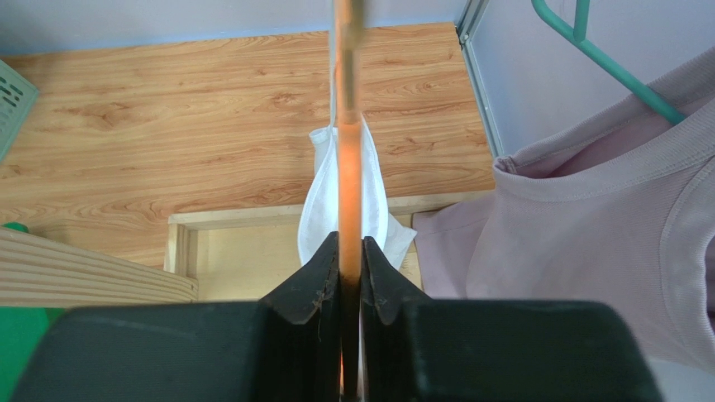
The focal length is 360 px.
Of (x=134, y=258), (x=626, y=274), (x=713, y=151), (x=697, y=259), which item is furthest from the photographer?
(x=134, y=258)

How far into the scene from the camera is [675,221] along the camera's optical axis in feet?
0.688

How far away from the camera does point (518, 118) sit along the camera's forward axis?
2.076ft

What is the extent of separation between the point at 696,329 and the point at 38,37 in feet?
3.180

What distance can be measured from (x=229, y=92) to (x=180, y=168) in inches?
6.61

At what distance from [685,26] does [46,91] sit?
36.41 inches

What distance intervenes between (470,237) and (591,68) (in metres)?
0.271

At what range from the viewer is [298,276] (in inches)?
3.92

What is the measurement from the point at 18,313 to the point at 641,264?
29.55 inches

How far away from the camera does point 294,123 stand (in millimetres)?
649

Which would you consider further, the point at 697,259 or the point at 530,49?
the point at 530,49

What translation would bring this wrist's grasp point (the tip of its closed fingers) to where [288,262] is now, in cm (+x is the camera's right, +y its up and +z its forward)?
(-10.0, -8.1, 41.5)

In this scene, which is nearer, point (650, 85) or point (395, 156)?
point (650, 85)

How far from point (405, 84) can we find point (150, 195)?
49.5cm

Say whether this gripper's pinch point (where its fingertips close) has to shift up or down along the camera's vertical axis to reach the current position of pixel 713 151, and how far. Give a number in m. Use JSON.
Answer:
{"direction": "up", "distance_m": 0.043}

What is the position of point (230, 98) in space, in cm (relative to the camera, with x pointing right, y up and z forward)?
(-22.4, 18.6, 66.0)

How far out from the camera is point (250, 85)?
2.200ft

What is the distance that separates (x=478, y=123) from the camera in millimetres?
667

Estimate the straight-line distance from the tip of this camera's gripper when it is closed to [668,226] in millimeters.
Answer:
202

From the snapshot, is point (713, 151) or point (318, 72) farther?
point (318, 72)

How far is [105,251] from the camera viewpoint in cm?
56.0

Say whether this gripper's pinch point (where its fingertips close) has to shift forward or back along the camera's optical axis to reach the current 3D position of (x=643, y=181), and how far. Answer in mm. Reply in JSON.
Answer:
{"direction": "forward", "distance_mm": 76}

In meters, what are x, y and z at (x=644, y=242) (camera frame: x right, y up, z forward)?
(0.192, -0.028, 0.235)

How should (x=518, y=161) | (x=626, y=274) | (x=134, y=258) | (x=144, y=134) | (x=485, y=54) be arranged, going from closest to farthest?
(x=626, y=274)
(x=518, y=161)
(x=134, y=258)
(x=144, y=134)
(x=485, y=54)

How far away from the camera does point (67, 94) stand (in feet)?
2.122

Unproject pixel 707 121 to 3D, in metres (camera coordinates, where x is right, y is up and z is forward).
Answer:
(0.180, 0.040, 0.181)

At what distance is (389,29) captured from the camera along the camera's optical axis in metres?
0.730
